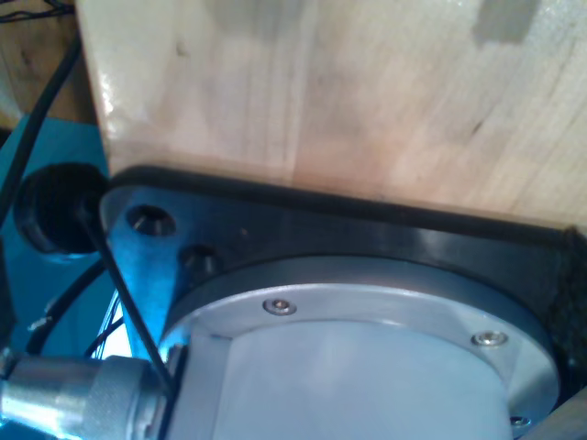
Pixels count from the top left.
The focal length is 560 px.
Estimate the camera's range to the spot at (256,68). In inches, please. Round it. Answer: The depth is 4in.
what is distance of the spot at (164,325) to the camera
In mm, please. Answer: Approximately 167mm.
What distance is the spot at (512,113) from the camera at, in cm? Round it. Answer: Estimated at 11cm.
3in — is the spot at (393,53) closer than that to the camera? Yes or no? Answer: No
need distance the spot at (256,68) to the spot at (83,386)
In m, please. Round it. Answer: Around 0.10m.
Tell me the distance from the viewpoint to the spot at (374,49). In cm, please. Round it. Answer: It's about 10cm away.
